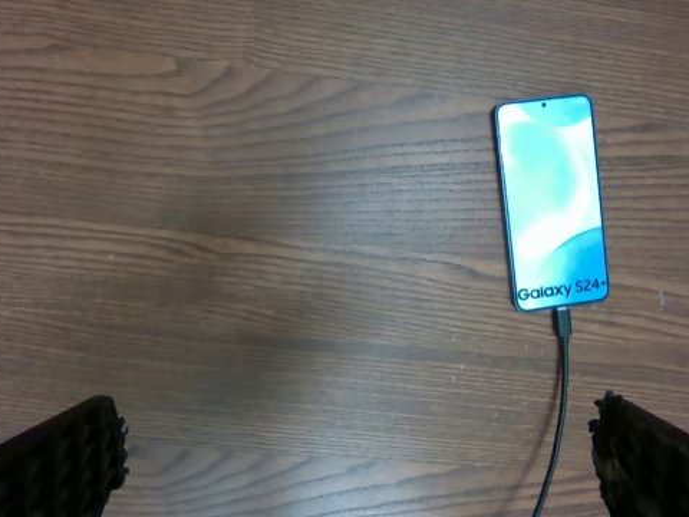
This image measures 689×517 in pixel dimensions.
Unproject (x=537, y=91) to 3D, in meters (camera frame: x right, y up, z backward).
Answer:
(0.146, 0.127, -0.351)

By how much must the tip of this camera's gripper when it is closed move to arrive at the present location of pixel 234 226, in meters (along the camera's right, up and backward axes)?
(-0.079, 0.057, -0.246)

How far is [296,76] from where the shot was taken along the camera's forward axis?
0.337m

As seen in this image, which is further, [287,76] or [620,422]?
[287,76]

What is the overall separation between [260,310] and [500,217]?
19.4 centimetres

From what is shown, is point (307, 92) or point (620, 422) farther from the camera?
point (307, 92)

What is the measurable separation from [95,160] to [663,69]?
0.433 meters

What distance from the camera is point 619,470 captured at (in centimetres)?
8.6

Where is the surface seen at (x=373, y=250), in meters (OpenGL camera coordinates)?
(0.022, 0.006, -0.349)

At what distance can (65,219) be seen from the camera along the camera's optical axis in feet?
1.091

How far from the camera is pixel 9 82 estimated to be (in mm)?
324

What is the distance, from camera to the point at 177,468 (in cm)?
34.9

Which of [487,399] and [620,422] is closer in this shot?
[620,422]

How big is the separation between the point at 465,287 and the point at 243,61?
0.767 feet

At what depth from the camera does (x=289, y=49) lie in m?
0.336

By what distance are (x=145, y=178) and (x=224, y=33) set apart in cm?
11.8

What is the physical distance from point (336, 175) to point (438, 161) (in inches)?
3.03

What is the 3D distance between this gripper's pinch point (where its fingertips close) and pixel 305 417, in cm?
27.4

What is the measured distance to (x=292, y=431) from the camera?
0.354m

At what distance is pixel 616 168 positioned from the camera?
0.359 m

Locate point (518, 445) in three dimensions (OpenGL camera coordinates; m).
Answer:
(0.139, -0.149, -0.368)

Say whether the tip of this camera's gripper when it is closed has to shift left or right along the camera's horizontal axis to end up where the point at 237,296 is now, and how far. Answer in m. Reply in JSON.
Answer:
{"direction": "left", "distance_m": 0.078}

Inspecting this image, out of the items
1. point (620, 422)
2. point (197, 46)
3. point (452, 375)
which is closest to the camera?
point (620, 422)

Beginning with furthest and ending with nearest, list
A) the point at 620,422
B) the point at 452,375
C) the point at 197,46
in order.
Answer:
the point at 452,375 > the point at 197,46 > the point at 620,422

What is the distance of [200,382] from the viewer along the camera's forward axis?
0.347 meters

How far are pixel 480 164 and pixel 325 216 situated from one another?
12.3cm

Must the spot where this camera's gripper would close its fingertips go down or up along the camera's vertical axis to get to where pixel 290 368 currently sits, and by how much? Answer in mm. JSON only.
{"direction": "down", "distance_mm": 49}
